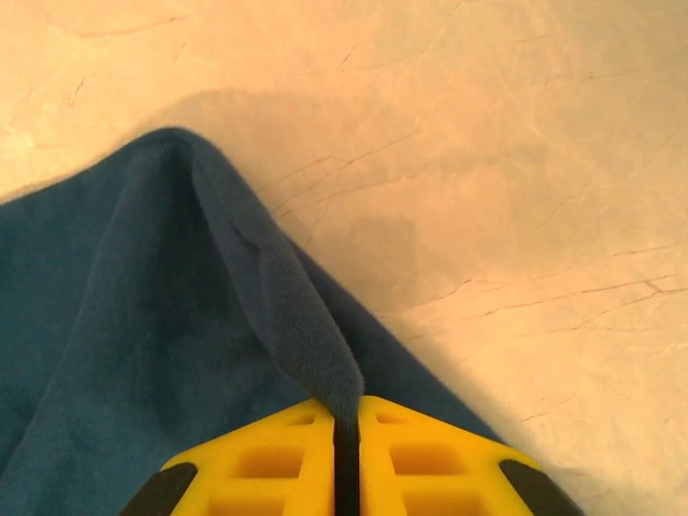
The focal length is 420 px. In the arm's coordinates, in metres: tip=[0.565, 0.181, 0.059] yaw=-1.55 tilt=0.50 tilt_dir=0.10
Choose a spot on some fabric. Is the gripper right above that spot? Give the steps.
Fabric: pixel (166, 321)
Where the gripper would land: (350, 377)
Offset right in the picture ≈ -0.054 m
Offset up in the picture ≈ 0.018 m
Picture right, in the arm's axes = (cos(yaw), sin(yaw)) = (cos(-1.55), sin(-1.55)) = (0.021, -1.000)
Picture up, in the arm's axes = (-sin(yaw), cos(yaw)) = (1.000, 0.021)
Move = offset right × picture right + offset up × picture up = -0.054 × (0.021, -1.000) + 0.018 × (1.000, 0.021) = (0.017, 0.054) m
Goal = tip + move = (0.565, 0.181) + (0.017, 0.054) = (0.582, 0.235) m
Length of the move = √(0.017² + 0.054²) = 0.057 m
Lined up (within 0.02 m)? 0.057 ≥ 0.02, so no
